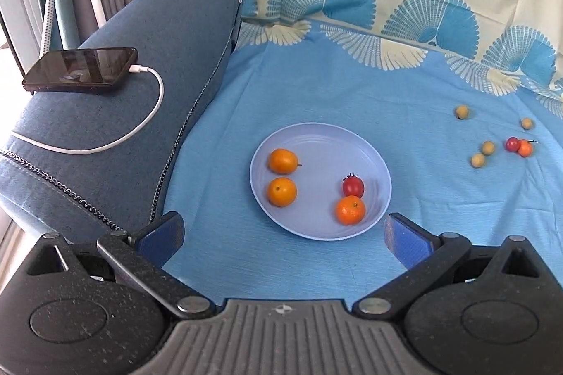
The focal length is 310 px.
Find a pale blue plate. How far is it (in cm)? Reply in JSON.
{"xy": [330, 153], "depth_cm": 45.2}
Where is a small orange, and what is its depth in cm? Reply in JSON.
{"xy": [282, 190], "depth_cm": 37.4}
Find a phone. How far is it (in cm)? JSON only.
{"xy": [68, 70], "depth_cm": 29.3}
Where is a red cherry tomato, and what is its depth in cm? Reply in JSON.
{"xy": [353, 186], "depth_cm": 39.7}
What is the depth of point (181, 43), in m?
0.417
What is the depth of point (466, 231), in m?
0.378
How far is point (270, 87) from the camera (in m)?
0.547
